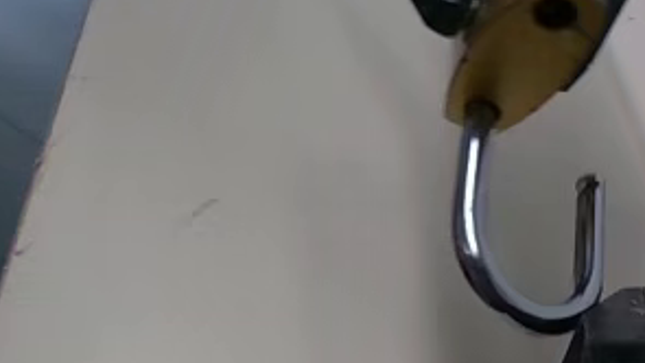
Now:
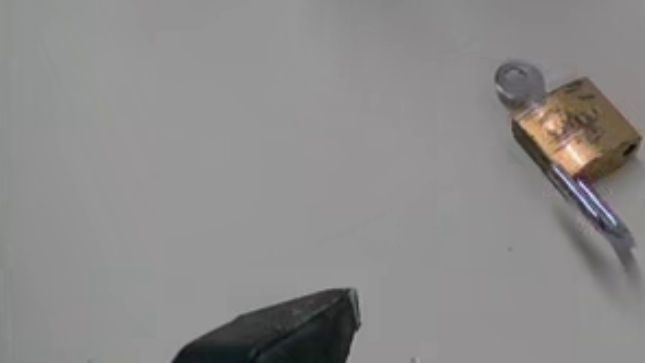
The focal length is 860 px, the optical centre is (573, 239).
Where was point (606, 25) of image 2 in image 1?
out of view
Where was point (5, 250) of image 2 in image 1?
out of view
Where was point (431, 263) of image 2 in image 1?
out of view
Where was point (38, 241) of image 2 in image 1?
out of view
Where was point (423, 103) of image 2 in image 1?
out of view
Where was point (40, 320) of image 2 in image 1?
out of view
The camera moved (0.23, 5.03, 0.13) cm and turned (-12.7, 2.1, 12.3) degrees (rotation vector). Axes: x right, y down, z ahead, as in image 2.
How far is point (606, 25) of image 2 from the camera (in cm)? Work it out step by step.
Match in image 1: out of view, so can't triangulate
Estimated depth ≈ 24.1 cm
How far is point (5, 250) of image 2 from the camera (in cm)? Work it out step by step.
Match in image 1: out of view, so can't triangulate
Estimated depth ≈ 18.3 cm
